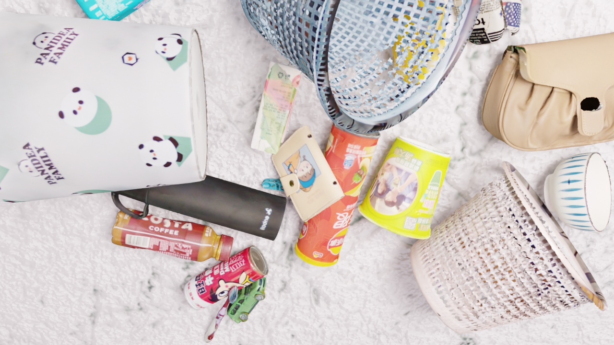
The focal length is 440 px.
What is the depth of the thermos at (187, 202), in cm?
64.9
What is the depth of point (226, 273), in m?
0.68
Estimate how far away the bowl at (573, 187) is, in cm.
65.5
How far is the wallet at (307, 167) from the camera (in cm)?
62.3
